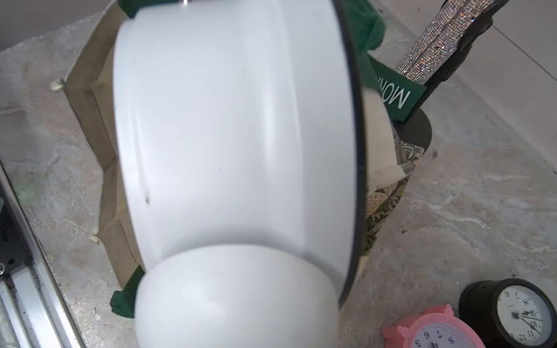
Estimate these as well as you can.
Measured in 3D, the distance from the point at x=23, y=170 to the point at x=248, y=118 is 47.2 centimeters.
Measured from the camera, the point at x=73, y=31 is 51.1 centimeters away.
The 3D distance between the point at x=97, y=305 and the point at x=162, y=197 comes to 35.0 centimeters.
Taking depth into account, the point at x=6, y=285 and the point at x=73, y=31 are 41.0 centimeters apart.
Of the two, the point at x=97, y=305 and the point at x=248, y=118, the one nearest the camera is the point at x=248, y=118.
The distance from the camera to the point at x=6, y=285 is 31.2 centimeters.
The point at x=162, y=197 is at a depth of 6.9 centimeters.
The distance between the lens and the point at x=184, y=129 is 6.8 centimeters.
